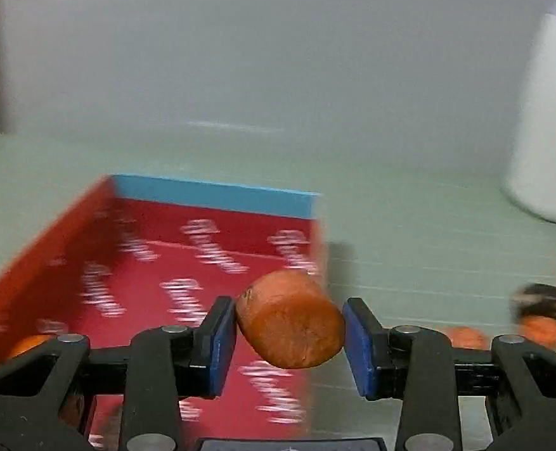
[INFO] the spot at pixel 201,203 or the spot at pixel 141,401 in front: The spot at pixel 141,401.
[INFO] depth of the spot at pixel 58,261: 28 cm.
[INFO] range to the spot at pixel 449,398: 7 cm.
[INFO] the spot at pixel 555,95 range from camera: 38 cm.
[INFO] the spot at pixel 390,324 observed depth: 30 cm.
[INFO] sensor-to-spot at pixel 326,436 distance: 22 cm.
